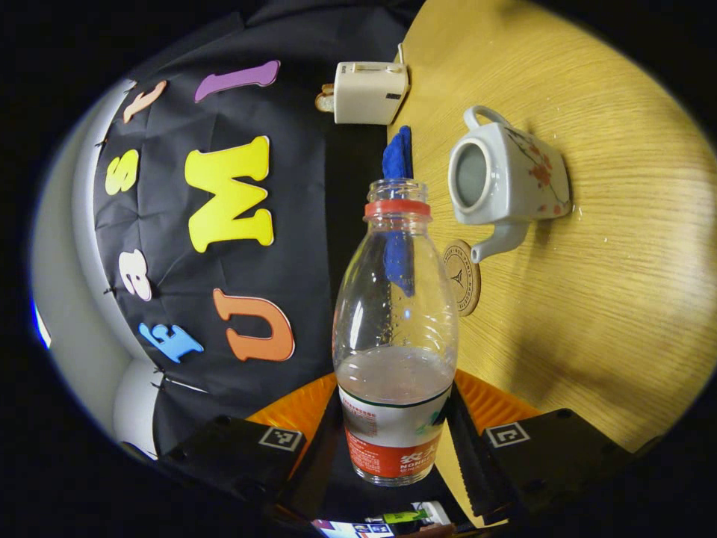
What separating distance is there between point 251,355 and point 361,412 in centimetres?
78.1

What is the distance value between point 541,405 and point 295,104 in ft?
2.728

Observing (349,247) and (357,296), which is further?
(349,247)

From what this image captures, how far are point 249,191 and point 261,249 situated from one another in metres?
0.184

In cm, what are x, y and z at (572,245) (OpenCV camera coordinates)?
(15.3, -2.1, 11.8)

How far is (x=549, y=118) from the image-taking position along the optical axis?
107 millimetres

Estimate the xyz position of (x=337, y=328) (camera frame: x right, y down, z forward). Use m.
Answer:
(-0.009, 0.028, 0.096)

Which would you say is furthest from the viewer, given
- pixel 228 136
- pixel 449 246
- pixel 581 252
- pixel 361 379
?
pixel 228 136

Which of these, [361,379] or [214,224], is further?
[214,224]

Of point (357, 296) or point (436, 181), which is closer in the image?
point (357, 296)

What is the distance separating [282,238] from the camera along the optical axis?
23.67 inches

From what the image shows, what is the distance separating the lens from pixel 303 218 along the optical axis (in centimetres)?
58.5

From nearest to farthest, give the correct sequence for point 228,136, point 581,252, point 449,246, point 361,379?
point 361,379 → point 581,252 → point 449,246 → point 228,136

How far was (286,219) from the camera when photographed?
58.6 centimetres

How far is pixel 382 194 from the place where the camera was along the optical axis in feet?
0.299

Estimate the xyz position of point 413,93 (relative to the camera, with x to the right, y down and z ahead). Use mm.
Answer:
(100, -457, 385)

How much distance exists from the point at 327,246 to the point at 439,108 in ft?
1.450

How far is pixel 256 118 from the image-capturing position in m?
0.494

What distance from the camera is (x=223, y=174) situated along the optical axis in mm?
542

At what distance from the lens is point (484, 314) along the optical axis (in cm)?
24.6

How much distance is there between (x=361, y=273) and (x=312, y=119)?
0.632 metres

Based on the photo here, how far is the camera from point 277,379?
721 mm

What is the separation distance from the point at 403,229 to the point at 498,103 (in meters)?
0.240
